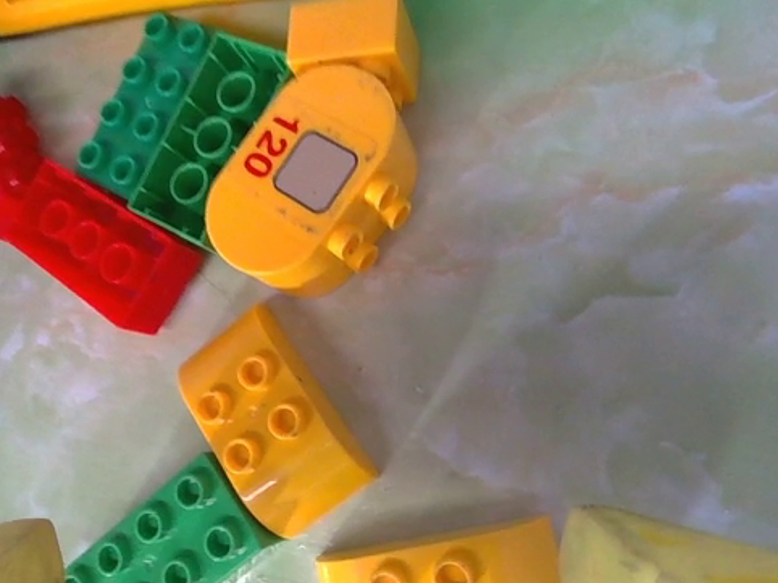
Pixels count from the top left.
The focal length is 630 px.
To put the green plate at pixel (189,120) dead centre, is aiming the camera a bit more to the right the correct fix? no
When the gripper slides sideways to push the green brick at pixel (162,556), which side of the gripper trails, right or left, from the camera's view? right
